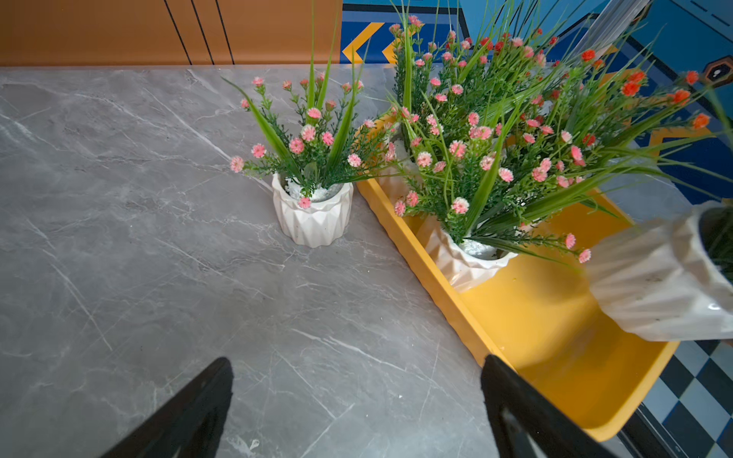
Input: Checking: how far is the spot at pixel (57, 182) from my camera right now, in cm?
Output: About 31.0 centimetres.
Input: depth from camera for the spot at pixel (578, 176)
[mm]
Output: Close to 206 millimetres.
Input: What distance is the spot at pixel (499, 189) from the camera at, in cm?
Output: It's 19.9 centimetres away.
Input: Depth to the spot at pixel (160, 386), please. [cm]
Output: About 23.2 centimetres from the camera.
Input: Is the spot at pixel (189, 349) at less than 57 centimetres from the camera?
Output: yes
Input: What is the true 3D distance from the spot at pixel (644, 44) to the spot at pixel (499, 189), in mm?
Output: Roughly 674 millimetres.
